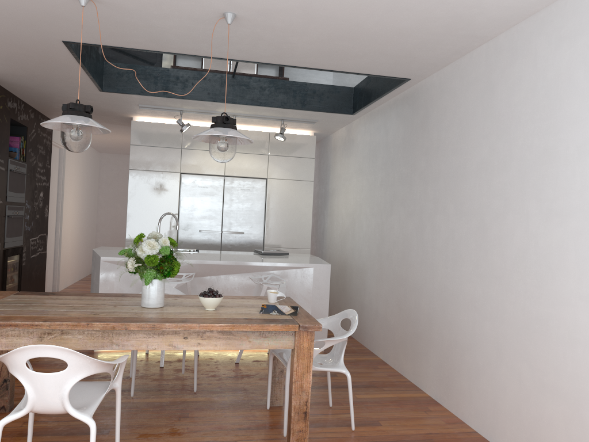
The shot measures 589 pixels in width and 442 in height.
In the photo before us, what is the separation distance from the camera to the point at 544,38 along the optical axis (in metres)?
2.77

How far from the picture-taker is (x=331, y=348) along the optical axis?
5194 mm

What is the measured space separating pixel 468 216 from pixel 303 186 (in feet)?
11.8

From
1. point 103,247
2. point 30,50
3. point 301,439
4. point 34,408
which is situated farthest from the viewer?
point 103,247

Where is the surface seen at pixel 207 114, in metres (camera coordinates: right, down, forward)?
(-1.02, -1.24, 5.98)

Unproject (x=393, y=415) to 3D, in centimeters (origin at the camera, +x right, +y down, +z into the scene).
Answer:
(67, 131, 345)

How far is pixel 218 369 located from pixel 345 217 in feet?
8.76

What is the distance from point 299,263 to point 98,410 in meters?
2.25

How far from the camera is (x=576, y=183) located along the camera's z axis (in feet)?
8.18

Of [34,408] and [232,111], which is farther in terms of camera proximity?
[232,111]

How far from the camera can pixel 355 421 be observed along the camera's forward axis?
3.30 meters

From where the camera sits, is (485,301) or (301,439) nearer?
(301,439)

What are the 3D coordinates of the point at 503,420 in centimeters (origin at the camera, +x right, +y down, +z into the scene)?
(122, 116, 297)

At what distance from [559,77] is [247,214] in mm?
4598

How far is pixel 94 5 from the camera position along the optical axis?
3053 millimetres

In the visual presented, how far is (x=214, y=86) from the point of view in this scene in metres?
5.42

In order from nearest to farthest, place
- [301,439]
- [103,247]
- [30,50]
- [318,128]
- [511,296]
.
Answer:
1. [301,439]
2. [511,296]
3. [30,50]
4. [103,247]
5. [318,128]

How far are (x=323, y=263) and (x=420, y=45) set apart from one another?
2.31 meters

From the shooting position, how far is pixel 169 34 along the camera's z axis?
3.49m

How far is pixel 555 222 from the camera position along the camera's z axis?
262cm

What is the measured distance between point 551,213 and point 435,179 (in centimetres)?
135

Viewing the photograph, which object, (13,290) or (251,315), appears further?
(13,290)

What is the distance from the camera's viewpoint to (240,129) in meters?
6.70
